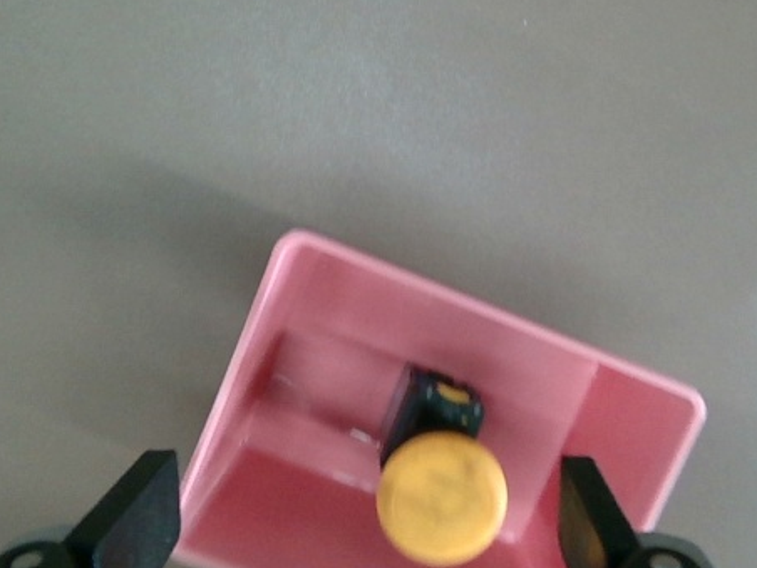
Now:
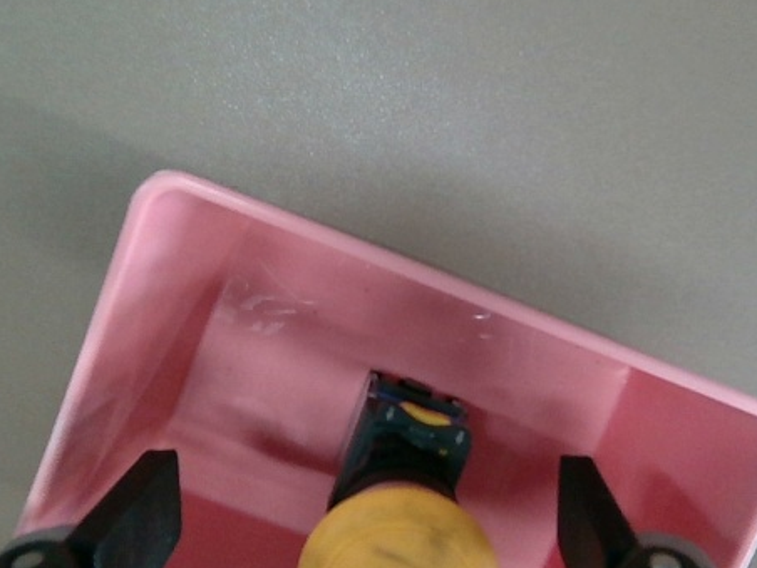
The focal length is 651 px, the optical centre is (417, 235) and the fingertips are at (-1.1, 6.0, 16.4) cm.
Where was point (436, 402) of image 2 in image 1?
[458, 386]
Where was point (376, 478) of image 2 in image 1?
[425, 432]
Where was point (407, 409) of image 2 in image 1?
[441, 391]
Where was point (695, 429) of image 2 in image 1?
[640, 406]
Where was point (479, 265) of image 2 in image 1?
[488, 286]
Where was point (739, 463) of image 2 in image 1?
[666, 428]
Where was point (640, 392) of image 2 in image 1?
[604, 381]
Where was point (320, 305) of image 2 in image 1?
[371, 317]
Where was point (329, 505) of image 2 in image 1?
[383, 455]
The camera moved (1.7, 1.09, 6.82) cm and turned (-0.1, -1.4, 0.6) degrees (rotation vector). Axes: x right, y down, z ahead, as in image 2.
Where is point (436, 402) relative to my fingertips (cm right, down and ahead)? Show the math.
In image 1: (458, 386)
Lens distortion: small
Corrected for the turn = (458, 386) rotated by (0.1, 1.4, -0.6) degrees = (476, 385)
Parallax in x = 476 − 436 = 40 px
Pixels from centre = 476 − 417 = 59 px
Depth = (focal length × move right − pixels from centre × move ahead) ÷ parallax = (651 × 1.7 − 59 × 6.82) ÷ 40 = (1106.7 − 402.38) ÷ 40 = 704.32 ÷ 40 = 17.6 cm
Right of the camera = (x − centre x) × depth ÷ focal length = (436 − 417) × 17.6 ÷ 651 = 0.5 cm
Down from the camera = (y − centre y) × depth ÷ focal length = (402 − 235) × 17.6 ÷ 651 = 4.5 cm
Offset = (right, down, depth) − fingertips = (0.5, 4.5, 17.6) − (-1.1, 6.0, 16.4) = (1.6, -1.5, 1.2) cm
Between the fingers? maybe
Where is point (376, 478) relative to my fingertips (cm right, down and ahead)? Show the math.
In image 1: (425, 432)
Lens distortion: small
Corrected for the turn = (425, 432) rotated by (0.1, 1.4, -0.6) degrees = (443, 431)
Parallax in x = 443 − 376 = 67 px
Pixels from centre = 443 − 417 = 26 px
Depth = (focal length × move right − pixels from centre × move ahead) ÷ parallax = (651 × 1.7 − 26 × 6.82) ÷ 67 = (1106.7 − 177.32) ÷ 67 = 929.38 ÷ 67 = 13.9 cm
Right of the camera = (x − centre x) × depth ÷ focal length = (376 − 417) × 13.9 ÷ 651 = -0.9 cm
Down from the camera = (y − centre y) × depth ÷ focal length = (478 − 235) × 13.9 ÷ 651 = 5.2 cm
Offset = (right, down, depth) − fingertips = (-0.9, 5.2, 13.9) − (-1.1, 6.0, 16.4) = (0.2, -0.8, -2.5) cm
Between the fingers? maybe
